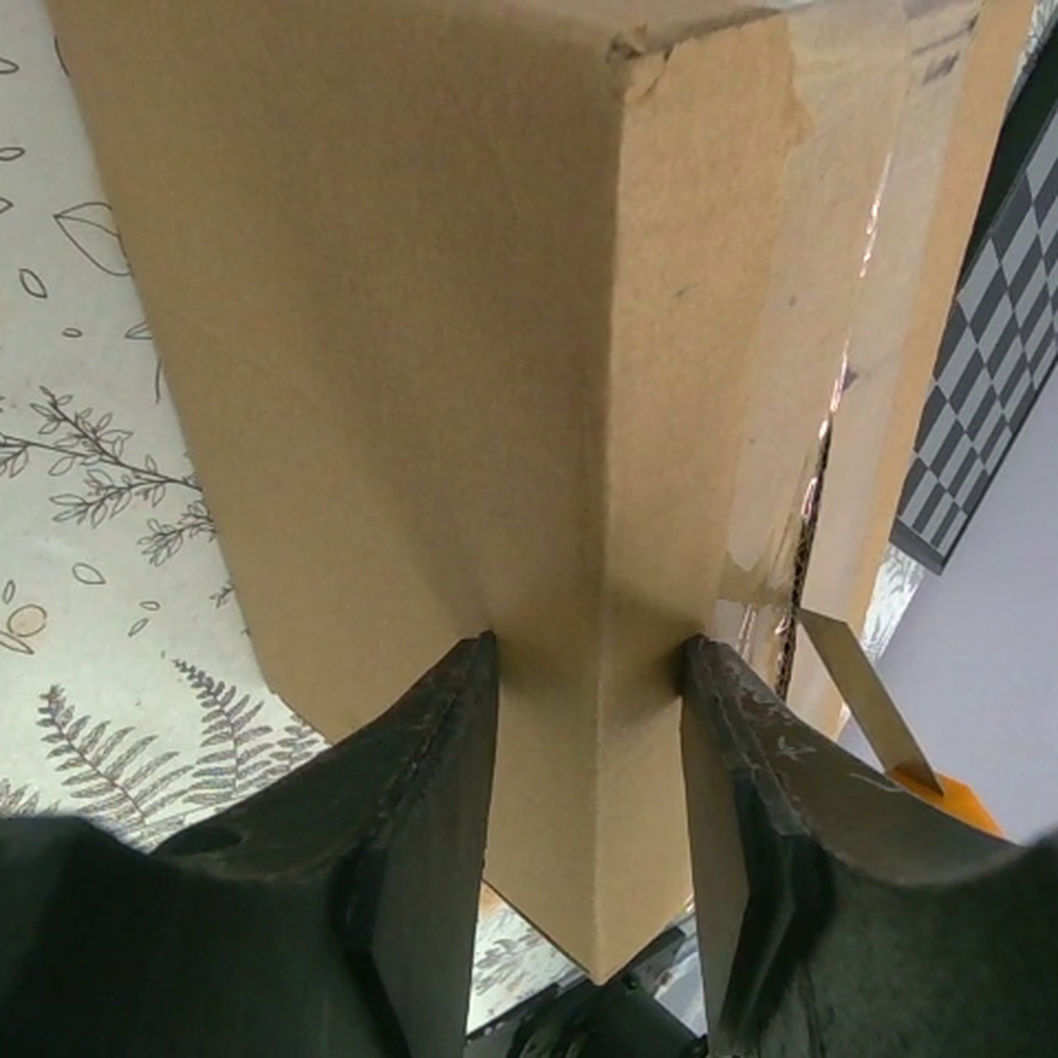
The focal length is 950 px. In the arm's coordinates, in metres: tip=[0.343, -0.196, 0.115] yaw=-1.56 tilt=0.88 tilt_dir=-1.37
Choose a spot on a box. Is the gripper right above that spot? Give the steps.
Box: pixel (501, 214)
Spot straight below the gripper: (598, 657)
Offset right in the picture ~ -0.011 m
Offset up in the picture ~ 0.075 m
Picture right, in the arm's axes = (cos(yaw), sin(yaw)) = (cos(-1.56), sin(-1.56)) = (0.011, -1.000)
Picture up, in the arm's axes = (-sin(yaw), cos(yaw)) = (1.000, 0.011)
Move = offset right * picture right + offset up * picture up = -0.011 * (0.011, -1.000) + 0.075 * (1.000, 0.011) = (0.075, 0.012) m
Goal = tip + move = (0.343, -0.196) + (0.075, 0.012) = (0.418, -0.184) m
Distance to move = sqrt(0.075**2 + 0.012**2) = 0.076 m
Lined up (within 0.02 m)? 0.076 >= 0.02, so no
